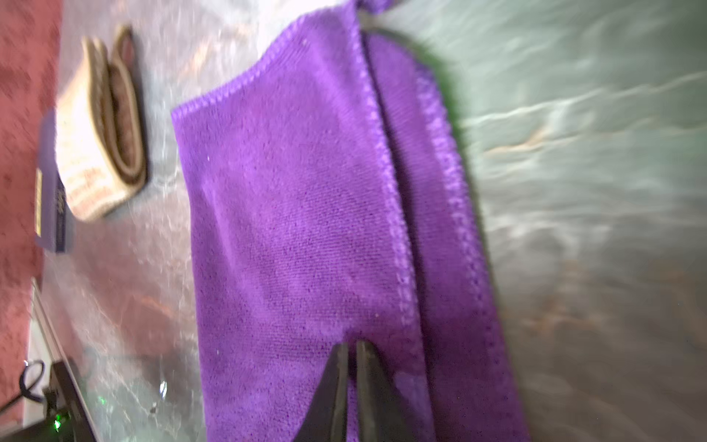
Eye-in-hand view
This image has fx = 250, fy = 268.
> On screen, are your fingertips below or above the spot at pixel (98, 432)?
above
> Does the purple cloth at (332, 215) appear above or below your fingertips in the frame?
above
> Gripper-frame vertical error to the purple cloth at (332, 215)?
up by 44 millimeters
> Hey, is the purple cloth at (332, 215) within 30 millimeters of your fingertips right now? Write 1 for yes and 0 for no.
0
